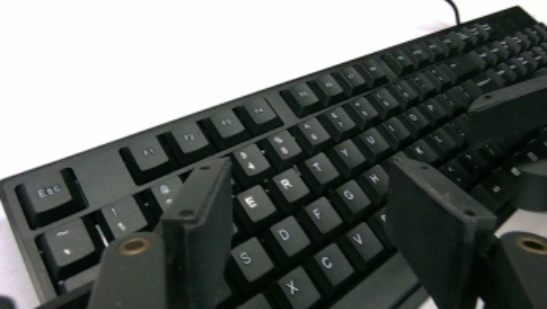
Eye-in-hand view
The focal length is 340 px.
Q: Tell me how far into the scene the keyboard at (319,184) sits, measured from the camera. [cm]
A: 15.3
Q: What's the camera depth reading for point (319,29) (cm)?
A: 25.7
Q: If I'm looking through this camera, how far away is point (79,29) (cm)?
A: 19.8
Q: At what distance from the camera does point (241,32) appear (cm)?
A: 23.2
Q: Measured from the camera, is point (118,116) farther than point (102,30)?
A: no
